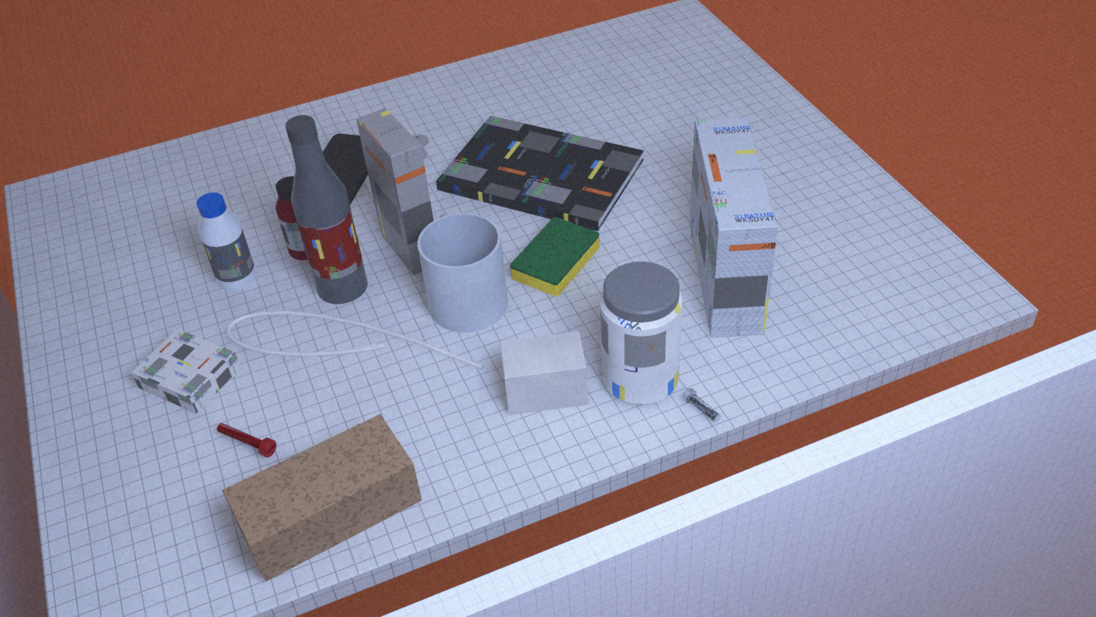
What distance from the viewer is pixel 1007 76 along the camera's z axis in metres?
2.816

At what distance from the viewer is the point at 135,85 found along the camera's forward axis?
3016 millimetres

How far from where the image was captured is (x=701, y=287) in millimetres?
1226

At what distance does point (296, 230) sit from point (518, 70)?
18.57 inches

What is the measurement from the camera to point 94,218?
4.542 ft

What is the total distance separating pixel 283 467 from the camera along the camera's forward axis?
1007 millimetres

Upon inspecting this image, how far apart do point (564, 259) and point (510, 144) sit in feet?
0.823

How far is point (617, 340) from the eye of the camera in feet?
3.460

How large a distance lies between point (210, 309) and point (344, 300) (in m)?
0.158

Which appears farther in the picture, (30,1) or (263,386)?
(30,1)

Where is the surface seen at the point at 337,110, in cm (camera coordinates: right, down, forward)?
(-29.8, -28.2, 153.0)

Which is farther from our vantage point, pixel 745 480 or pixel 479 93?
pixel 479 93

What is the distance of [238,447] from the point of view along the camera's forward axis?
1105 millimetres

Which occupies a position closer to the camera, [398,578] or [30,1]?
[398,578]

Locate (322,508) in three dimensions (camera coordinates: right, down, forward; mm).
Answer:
(-204, 180, 972)

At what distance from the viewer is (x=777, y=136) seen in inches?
56.25

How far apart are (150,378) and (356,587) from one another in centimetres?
33.5
